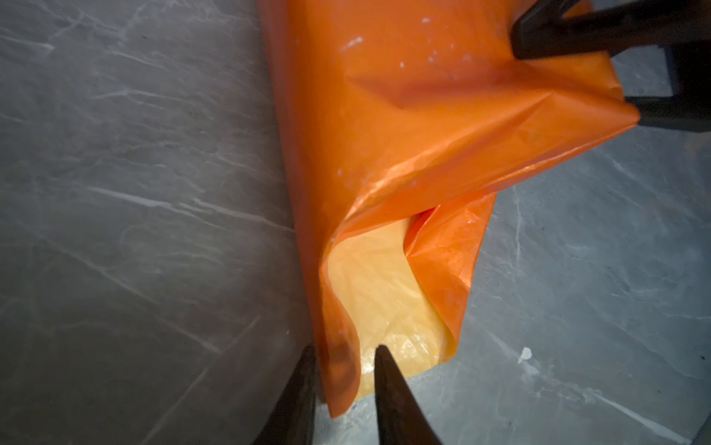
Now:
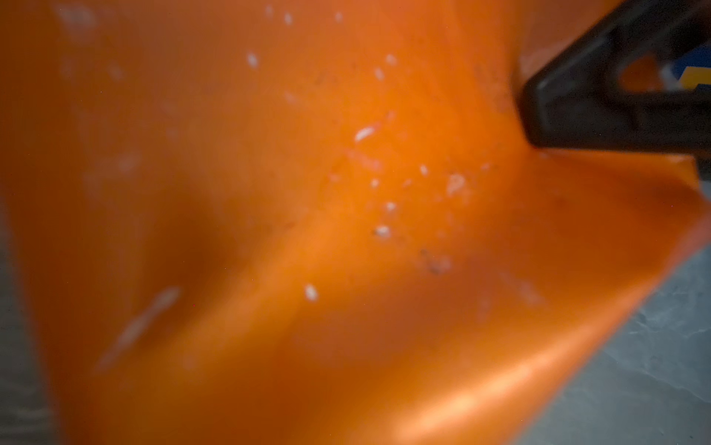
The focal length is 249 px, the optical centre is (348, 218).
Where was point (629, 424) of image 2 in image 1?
[599, 359]
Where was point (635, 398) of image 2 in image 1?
[608, 343]
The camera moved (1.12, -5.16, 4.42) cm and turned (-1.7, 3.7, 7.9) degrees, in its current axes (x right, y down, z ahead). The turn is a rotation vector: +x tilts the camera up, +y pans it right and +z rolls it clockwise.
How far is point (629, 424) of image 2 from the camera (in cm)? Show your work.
Same point in image 1: (599, 359)
Lens distortion: small, but non-square pixels can throw off triangulation
Estimated depth ≈ 15.1 cm
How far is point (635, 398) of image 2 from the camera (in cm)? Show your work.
Same point in image 1: (608, 343)
Lens distortion: small, but non-square pixels can throw off triangulation
Estimated depth ≈ 15.8 cm
